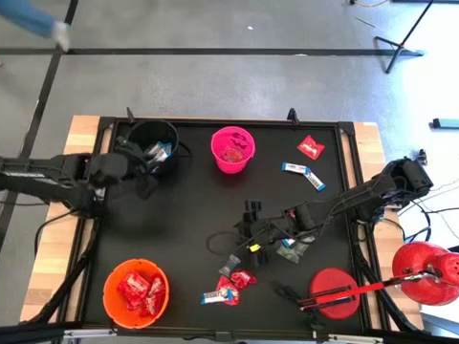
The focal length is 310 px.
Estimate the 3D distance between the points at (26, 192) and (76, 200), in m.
0.13
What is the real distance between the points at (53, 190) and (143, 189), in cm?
28.6
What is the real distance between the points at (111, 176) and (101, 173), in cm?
2.2
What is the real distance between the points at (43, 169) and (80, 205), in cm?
21.5
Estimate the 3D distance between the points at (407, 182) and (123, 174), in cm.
68.1
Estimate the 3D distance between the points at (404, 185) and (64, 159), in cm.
79.3
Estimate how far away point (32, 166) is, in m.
0.72
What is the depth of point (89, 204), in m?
0.93
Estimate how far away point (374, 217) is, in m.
0.89
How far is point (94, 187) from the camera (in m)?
0.76
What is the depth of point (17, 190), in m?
0.83
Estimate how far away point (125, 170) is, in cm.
78.8
